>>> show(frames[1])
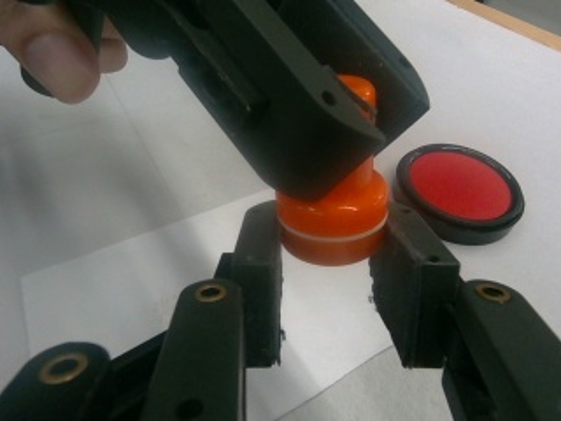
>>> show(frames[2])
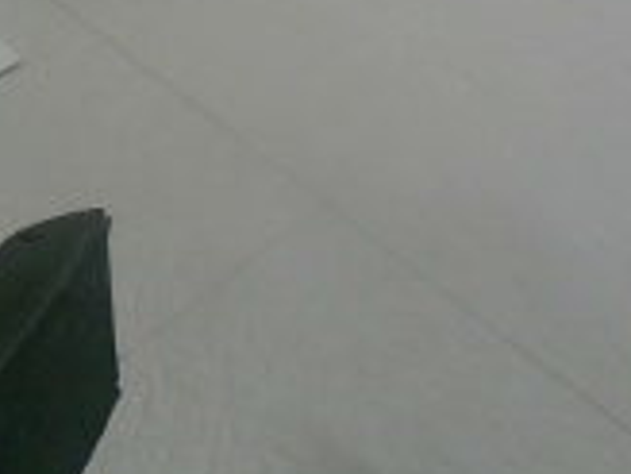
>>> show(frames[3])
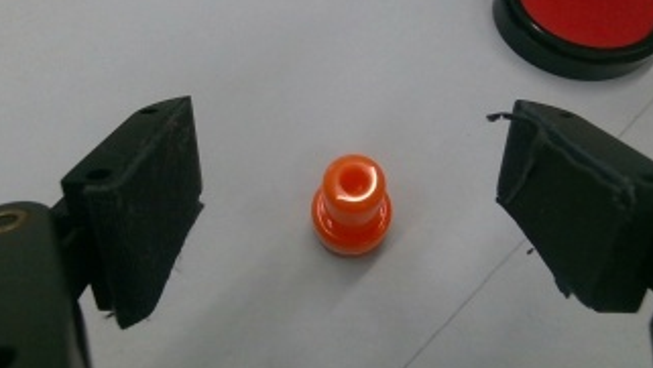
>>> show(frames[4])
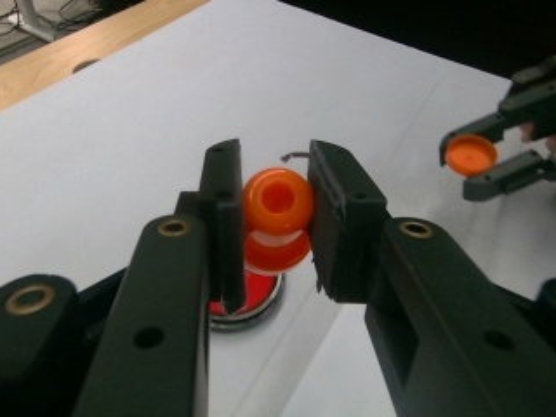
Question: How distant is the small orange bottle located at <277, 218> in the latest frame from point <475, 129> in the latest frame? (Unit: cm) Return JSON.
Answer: {"estimate_cm": 19.5}

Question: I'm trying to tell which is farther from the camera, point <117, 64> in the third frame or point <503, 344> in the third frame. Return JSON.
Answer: {"estimate": "point <117, 64> in the third frame"}

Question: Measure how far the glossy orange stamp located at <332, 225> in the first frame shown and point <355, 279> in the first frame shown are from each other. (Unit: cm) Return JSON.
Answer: {"estimate_cm": 10.4}

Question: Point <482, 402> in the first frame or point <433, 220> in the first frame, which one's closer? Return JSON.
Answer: {"estimate": "point <482, 402> in the first frame"}

